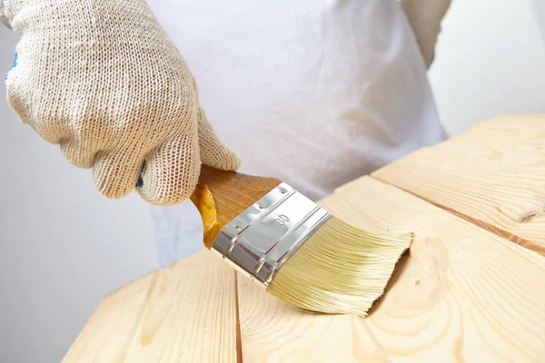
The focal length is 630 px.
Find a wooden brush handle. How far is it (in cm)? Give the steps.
Pixel: (226, 197)
Edge pixels: (201, 213), (273, 178)
Size in the image = √((273 − 201)² + (213 − 178)²) = 80 px
Physical size ≈ 6.0 cm
Depth = focal length × physical size ÷ size in the image = 630 × 6.0 ÷ 80 = 47.2 cm
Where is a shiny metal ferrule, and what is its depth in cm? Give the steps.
Pixel: (269, 233)
Edge pixels: (228, 262), (312, 201)
Size in the image = √((312 − 228)² + (262 − 201)²) = 104 px
Physical size ≈ 7.2 cm
Depth = focal length × physical size ÷ size in the image = 630 × 7.2 ÷ 104 = 43.6 cm
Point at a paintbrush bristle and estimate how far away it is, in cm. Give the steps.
Pixel: (340, 269)
Edge pixels: (269, 291), (411, 242)
Size in the image = √((411 − 269)² + (291 − 242)²) = 150 px
Physical size ≈ 10.1 cm
Depth = focal length × physical size ÷ size in the image = 630 × 10.1 ÷ 150 = 42.4 cm
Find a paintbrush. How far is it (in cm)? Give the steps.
Pixel: (294, 244)
Edge pixels: (193, 193), (383, 288)
Size in the image = √((383 − 193)² + (288 − 193)²) = 212 px
Physical size ≈ 14.7 cm
Depth = focal length × physical size ÷ size in the image = 630 × 14.7 ÷ 212 = 43.7 cm
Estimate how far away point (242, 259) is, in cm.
41.9
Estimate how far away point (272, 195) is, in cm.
46.0
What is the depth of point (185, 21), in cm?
62.8
